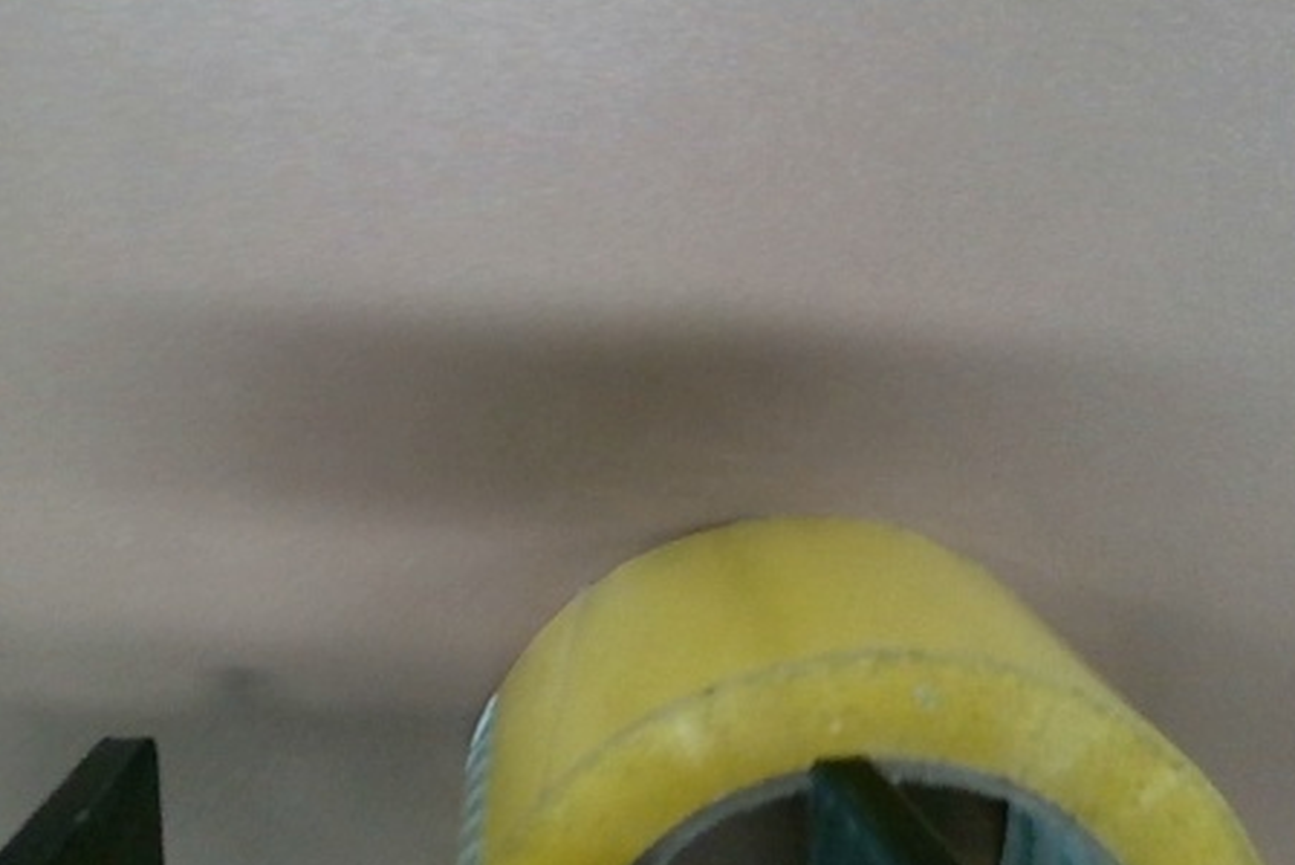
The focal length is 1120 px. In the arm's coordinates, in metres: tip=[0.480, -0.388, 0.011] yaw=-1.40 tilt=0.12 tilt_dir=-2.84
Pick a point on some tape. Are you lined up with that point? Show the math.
Tape: at (747, 652)
Where the gripper would land: (490, 763)
Offset right in the image ~ 0.033 m
Offset up in the image ~ 0.031 m
Image right, in the arm's axes = (cos(yaw), sin(yaw)) = (cos(-1.40), sin(-1.40)) = (0.170, -0.985)
Image up, in the arm's axes = (-sin(yaw), cos(yaw)) = (0.985, 0.170)
Move = offset right * image right + offset up * image up = 0.033 * (0.170, -0.985) + 0.031 * (0.985, 0.170) = (0.036, -0.027) m
Target = tip + move = (0.480, -0.388) + (0.036, -0.027) = (0.516, -0.415) m
Length of the move = sqrt(0.036**2 + (-0.027)**2) = 0.045 m
Lined up (within 0.02 m)? 0.045 >= 0.02, so no
